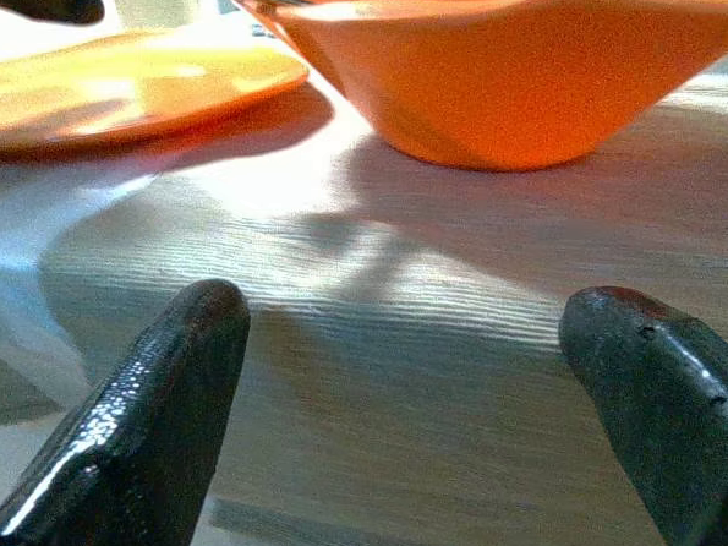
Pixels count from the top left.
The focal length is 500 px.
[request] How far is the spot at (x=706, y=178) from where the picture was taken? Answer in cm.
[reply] 16 cm.
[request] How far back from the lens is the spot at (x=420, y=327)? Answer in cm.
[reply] 11 cm.
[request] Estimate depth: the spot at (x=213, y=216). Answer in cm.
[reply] 15 cm.
